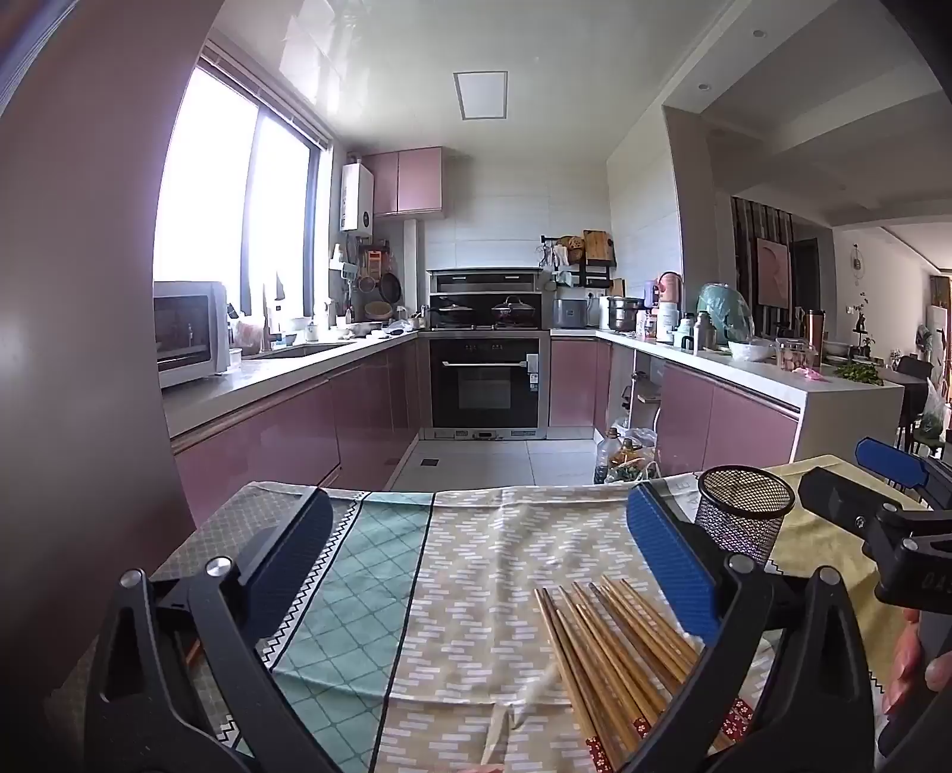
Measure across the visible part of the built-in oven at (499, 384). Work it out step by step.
Physical span ≈ 86.6 cm
Opposite edges: (424, 384), (548, 384)
Span in the image = 548 − 424 = 124 px
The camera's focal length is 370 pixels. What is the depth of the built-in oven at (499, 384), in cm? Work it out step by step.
Distance from the camera = focal length × physical span / span in the image = 370 × 86.6 / 124 = 258.4 cm
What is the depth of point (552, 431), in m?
2.617
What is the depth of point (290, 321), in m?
1.704
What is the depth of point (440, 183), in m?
2.542
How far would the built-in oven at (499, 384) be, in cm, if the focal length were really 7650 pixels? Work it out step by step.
Distance from the camera = focal length × physical span / span in the image = 7650 × 86.6 / 124 = 5342.7 cm
